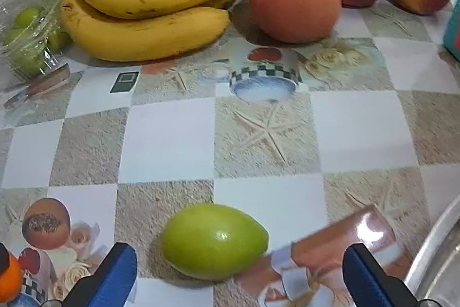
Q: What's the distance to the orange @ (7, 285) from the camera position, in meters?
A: Approximately 0.127 meters.
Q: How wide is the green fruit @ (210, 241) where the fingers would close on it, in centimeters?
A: Around 4.9 centimeters, I'd say.
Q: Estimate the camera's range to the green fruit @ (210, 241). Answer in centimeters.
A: Approximately 13.6 centimeters.
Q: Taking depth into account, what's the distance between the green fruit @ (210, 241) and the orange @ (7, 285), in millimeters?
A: About 128 millimeters.
